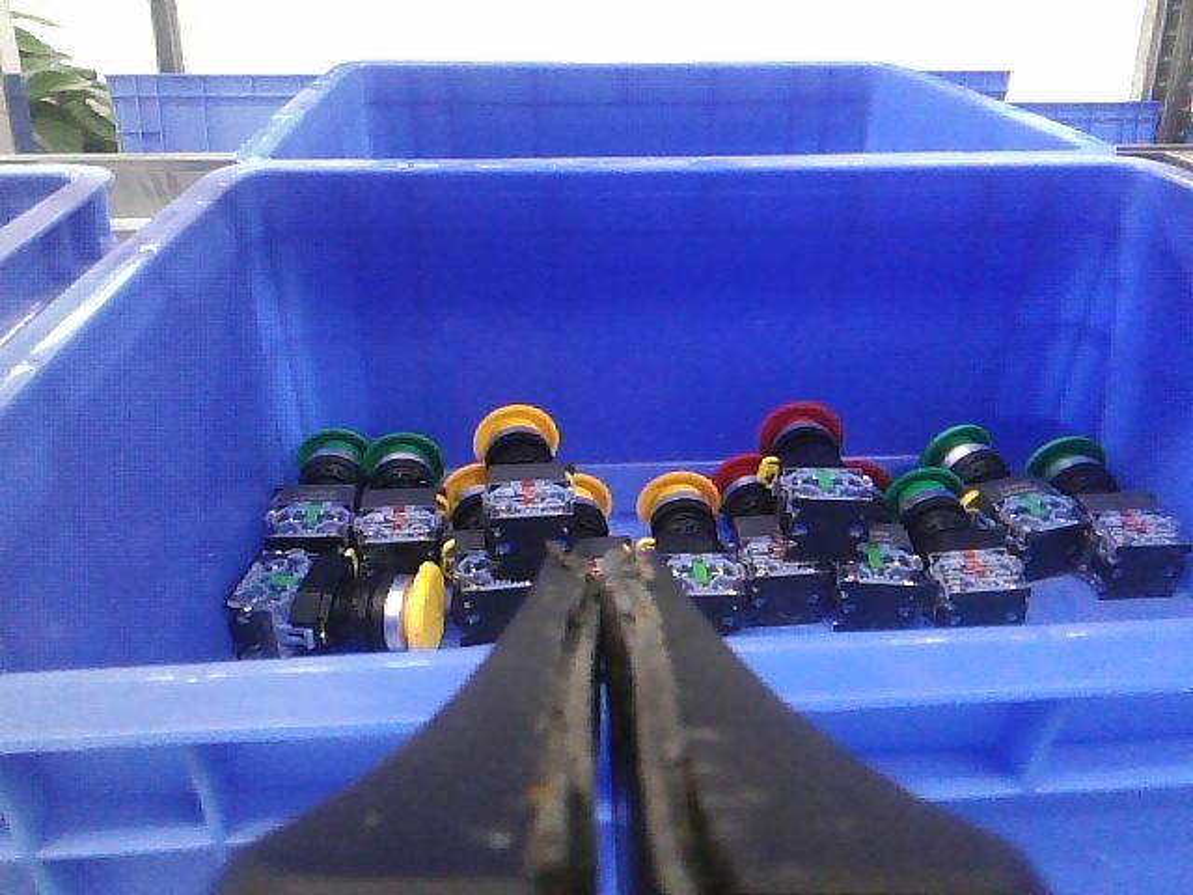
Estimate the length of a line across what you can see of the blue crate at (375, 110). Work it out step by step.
Real size ≈ 42.4 cm
Edge pixels: (278, 112), (1005, 106)
Size in pixels = √((1005 - 278)² + (112 - 106)²) = 727 px
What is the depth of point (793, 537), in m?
0.374
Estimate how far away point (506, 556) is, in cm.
35.8
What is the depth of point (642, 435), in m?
0.471
